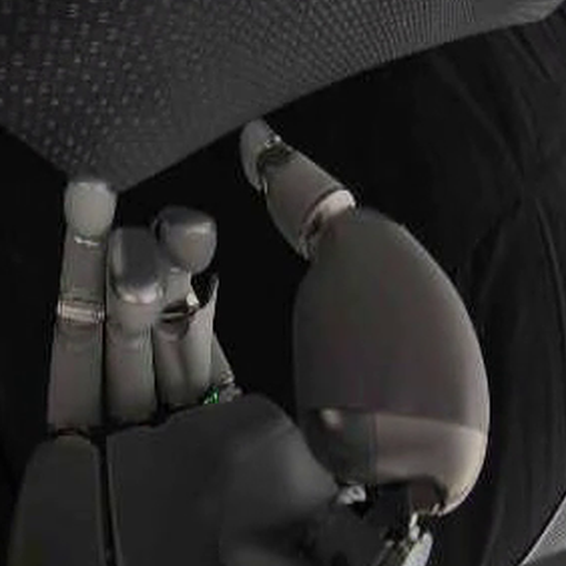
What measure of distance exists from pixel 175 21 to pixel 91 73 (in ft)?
0.188

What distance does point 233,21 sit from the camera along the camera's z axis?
0.144 metres

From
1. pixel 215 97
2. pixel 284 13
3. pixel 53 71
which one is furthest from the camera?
pixel 215 97

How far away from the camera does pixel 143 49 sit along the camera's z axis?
0.122m

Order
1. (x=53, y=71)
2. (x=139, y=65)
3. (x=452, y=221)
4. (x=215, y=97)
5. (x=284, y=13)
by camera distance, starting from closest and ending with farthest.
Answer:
(x=53, y=71), (x=139, y=65), (x=284, y=13), (x=215, y=97), (x=452, y=221)

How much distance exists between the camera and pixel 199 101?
0.651 feet

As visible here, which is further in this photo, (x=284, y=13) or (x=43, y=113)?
(x=284, y=13)

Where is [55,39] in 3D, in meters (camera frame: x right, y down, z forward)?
(-0.112, -0.097, 0.079)

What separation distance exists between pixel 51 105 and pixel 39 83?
1.8 centimetres

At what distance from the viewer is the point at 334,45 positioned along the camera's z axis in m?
0.225

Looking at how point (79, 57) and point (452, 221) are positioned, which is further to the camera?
point (452, 221)

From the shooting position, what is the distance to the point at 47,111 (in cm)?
10.9

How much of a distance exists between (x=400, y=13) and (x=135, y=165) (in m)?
0.309

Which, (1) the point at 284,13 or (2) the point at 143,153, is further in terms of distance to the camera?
(2) the point at 143,153

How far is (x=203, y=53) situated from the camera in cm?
15.5

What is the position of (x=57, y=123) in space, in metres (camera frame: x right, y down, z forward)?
(-0.145, -0.081, 0.121)

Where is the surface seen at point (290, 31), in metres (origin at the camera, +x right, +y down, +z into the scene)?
(0.011, -0.161, 0.179)

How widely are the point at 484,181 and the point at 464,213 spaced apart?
0.144 metres

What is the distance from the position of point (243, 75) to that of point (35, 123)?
0.546ft

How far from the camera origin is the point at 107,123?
0.504 feet

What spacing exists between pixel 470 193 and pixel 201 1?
2.835ft

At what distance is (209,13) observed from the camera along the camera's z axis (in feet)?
0.417

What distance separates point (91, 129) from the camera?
14.7 cm
